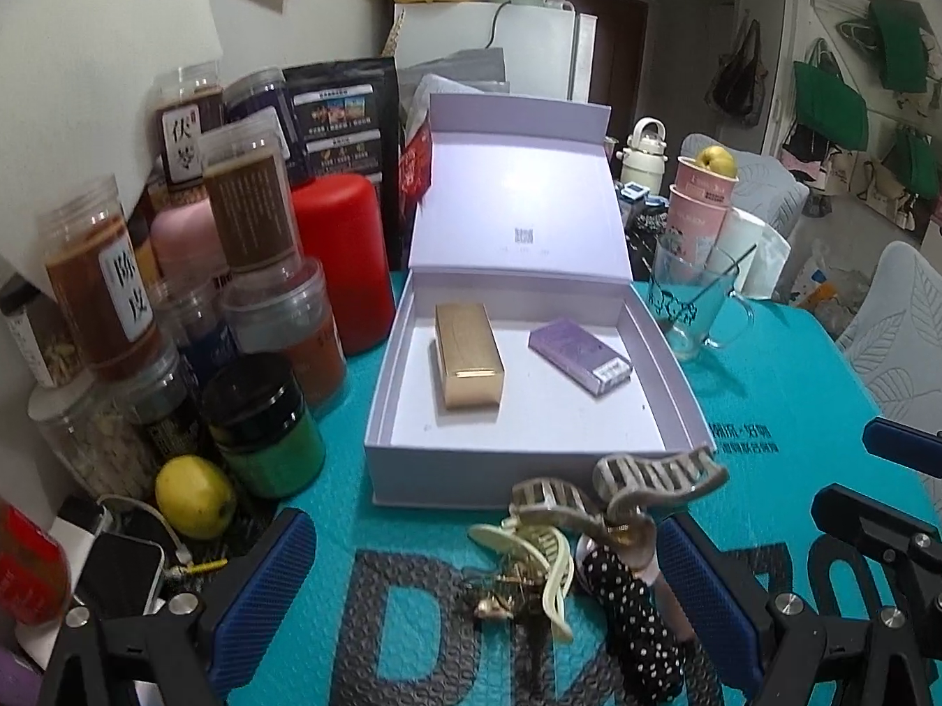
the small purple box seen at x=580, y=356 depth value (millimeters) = 370
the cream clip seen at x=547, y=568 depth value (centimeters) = 20.1
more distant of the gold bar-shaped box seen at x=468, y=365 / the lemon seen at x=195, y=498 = gold bar-shaped box
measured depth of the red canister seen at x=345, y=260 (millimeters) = 328
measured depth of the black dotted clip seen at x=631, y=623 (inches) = 7.6
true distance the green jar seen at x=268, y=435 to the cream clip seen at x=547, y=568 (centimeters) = 17.7
